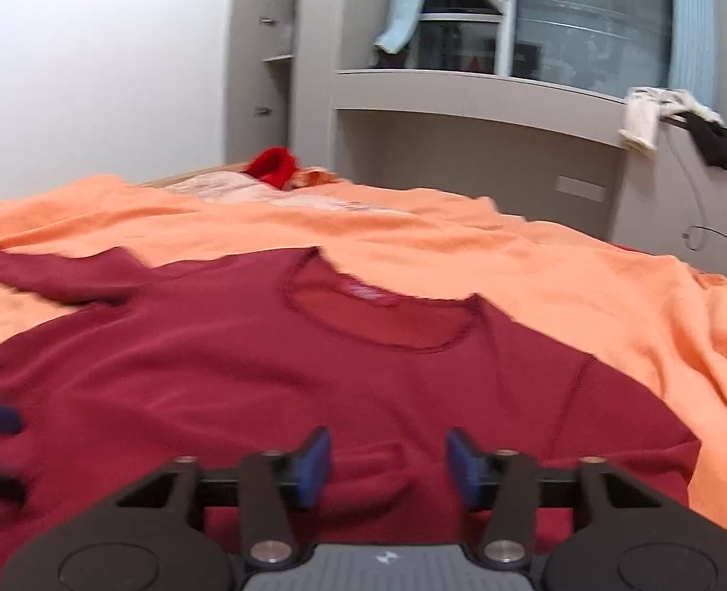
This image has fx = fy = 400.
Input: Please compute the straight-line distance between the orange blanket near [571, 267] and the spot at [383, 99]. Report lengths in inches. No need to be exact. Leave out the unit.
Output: 61
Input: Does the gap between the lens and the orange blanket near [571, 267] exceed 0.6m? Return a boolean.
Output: false
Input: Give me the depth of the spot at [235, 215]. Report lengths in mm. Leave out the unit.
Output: 572
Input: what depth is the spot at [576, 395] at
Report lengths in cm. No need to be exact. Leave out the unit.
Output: 21
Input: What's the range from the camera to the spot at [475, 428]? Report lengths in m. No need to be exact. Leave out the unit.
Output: 0.20
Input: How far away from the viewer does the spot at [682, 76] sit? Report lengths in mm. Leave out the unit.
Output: 1226
